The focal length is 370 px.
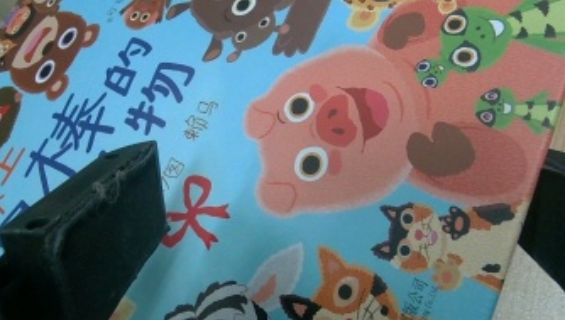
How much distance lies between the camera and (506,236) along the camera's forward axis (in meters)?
0.068

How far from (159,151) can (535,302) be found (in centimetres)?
13.2

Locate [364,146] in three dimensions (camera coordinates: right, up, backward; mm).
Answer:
(21, 3, -92)

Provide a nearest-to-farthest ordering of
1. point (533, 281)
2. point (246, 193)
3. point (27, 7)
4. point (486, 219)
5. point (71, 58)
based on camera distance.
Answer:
1. point (486, 219)
2. point (246, 193)
3. point (533, 281)
4. point (71, 58)
5. point (27, 7)

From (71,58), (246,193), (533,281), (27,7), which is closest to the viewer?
(246,193)

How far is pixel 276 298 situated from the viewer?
0.082m

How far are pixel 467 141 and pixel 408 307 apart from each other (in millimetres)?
38

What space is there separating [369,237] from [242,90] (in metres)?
0.055

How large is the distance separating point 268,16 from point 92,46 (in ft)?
0.282

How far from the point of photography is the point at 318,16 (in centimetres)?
11.5

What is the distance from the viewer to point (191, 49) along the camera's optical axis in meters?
0.134

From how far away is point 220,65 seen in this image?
12.2 centimetres

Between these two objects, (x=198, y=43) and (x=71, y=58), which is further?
(x=71, y=58)

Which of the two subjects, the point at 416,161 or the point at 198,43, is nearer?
the point at 416,161

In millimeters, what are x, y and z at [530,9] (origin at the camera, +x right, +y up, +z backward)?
(63, 38, -88)

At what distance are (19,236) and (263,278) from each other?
0.047 meters

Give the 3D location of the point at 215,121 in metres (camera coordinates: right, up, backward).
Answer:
(-0.019, 0.011, -0.106)

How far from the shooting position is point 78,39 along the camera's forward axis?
0.167m

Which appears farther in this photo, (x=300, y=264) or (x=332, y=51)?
(x=332, y=51)

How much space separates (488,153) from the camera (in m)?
0.074

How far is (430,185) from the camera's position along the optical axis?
80mm

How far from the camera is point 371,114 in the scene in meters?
0.097

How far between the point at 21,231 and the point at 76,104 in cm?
11.0
